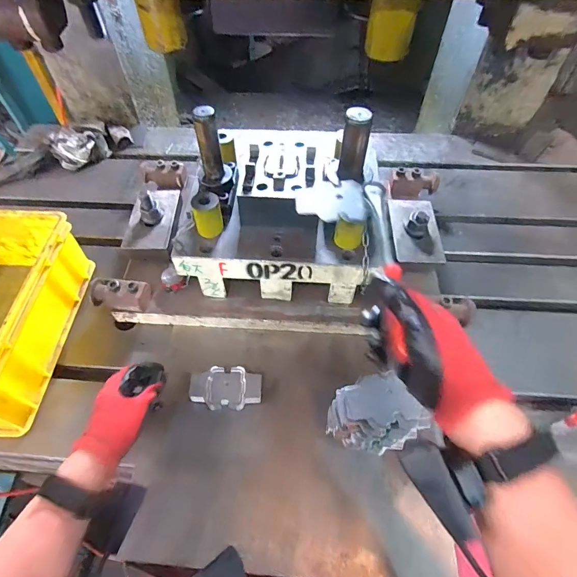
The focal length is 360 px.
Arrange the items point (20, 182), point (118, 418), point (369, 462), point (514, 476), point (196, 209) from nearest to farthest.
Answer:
point (514, 476), point (118, 418), point (369, 462), point (196, 209), point (20, 182)

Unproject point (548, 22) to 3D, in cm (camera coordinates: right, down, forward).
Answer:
(20.9, -21.3, 31.3)

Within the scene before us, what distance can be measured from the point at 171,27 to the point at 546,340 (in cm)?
71.1

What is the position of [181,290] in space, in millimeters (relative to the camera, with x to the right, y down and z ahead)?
(-186, 5, 623)

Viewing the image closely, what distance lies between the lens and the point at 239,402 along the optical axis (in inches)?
20.85

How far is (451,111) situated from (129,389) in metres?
1.103

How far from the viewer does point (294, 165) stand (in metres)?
0.580

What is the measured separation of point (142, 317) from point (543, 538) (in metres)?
0.587

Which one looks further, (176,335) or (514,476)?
(176,335)

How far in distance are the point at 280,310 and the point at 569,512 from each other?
432 millimetres

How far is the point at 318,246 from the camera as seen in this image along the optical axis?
0.571 meters

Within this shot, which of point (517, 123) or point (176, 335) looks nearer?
point (176, 335)

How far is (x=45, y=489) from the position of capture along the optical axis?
1.177 ft

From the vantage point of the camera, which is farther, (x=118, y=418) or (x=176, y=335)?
(x=176, y=335)

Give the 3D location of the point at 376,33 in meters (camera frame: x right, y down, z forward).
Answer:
(0.081, -0.236, 0.355)

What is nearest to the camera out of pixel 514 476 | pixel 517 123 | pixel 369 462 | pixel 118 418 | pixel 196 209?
pixel 514 476

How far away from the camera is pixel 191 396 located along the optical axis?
53.0cm

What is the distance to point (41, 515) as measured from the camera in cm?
34.4

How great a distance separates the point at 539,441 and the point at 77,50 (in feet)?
3.753

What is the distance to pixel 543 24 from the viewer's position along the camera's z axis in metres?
0.314

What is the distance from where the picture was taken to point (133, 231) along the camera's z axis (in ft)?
2.172

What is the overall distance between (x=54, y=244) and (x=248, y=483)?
0.479 metres

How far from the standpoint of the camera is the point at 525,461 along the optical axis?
0.267 m
